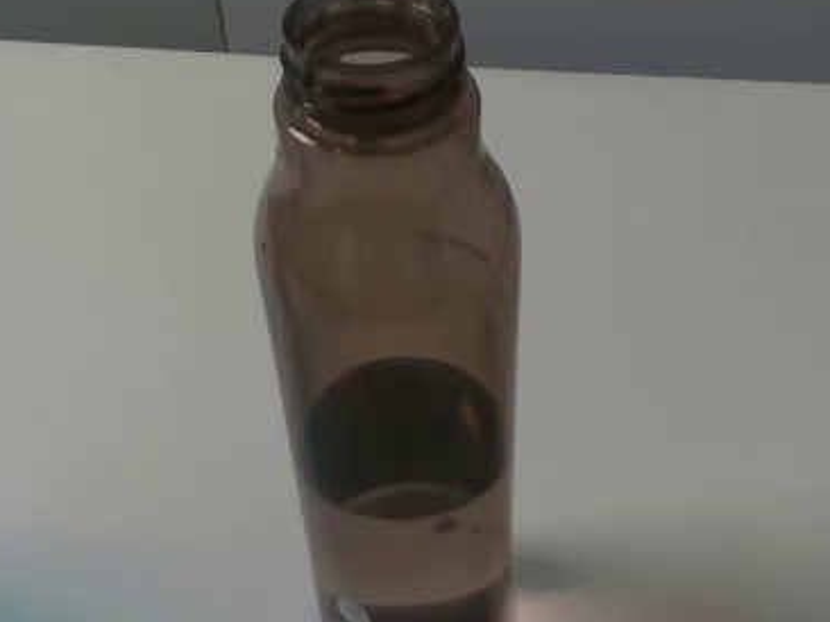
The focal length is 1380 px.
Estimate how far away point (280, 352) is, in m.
0.352
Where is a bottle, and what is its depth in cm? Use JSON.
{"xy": [386, 209], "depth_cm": 31.3}
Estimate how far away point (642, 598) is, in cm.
46.5
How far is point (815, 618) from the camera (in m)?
0.460
